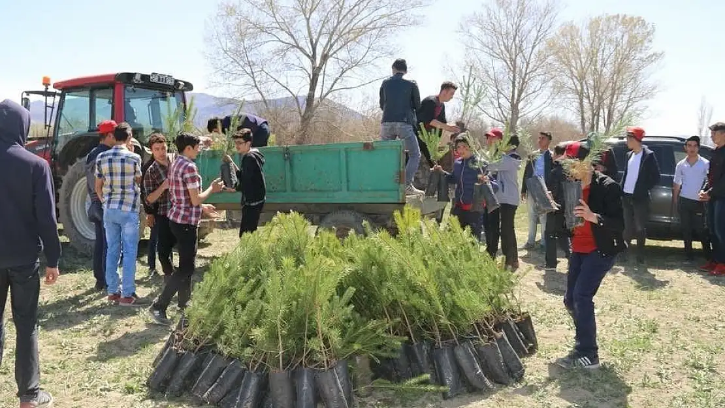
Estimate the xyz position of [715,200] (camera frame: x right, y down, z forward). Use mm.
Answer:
(4217, -47, 6844)

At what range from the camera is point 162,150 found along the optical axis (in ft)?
17.0

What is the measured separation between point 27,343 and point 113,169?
2.05 metres

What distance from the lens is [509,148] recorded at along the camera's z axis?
586 cm

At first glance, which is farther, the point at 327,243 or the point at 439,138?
the point at 439,138

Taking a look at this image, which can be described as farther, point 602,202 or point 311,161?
point 311,161

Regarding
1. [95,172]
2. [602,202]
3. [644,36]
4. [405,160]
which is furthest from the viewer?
[644,36]

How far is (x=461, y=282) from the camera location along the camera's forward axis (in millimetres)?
3643

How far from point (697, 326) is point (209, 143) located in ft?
18.5

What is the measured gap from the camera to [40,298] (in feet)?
18.8

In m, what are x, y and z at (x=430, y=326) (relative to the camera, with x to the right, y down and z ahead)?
(0.43, 0.77, 3.59)

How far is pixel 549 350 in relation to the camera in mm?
4203

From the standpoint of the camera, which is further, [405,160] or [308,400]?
[405,160]

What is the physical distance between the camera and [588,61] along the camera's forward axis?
30.8 meters

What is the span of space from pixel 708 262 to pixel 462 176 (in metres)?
3.62

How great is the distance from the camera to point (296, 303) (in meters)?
3.14

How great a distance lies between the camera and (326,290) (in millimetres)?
3125

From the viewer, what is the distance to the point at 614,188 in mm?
3682

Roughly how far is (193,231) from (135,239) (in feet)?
2.87

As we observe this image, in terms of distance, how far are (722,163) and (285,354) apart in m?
6.04

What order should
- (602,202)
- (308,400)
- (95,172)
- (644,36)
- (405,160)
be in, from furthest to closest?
(644,36)
(405,160)
(95,172)
(602,202)
(308,400)

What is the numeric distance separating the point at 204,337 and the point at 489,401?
1.74 m

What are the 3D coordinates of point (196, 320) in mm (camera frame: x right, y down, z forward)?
(-997, 704, 3451)
